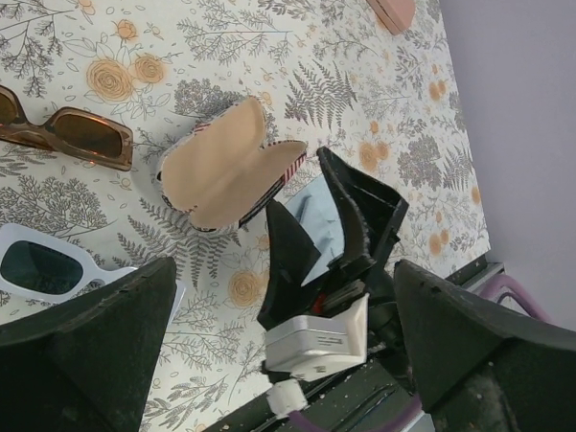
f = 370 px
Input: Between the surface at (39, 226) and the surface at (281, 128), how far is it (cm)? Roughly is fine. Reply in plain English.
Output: The direct distance between the surface at (281, 128) and the surface at (39, 226) works out to 28 centimetres.
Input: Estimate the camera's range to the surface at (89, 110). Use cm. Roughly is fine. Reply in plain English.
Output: The camera is separated from the surface at (89, 110) by 32 centimetres.
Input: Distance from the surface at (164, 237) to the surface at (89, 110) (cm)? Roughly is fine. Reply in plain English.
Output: distance from the surface at (89, 110) to the surface at (164, 237) is roughly 13 centimetres
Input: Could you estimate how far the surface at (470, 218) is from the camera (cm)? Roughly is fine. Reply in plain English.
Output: The surface at (470, 218) is at a depth of 77 centimetres.
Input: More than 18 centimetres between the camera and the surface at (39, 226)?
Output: yes
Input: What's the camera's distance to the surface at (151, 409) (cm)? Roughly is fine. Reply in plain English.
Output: The depth of the surface at (151, 409) is 32 centimetres.
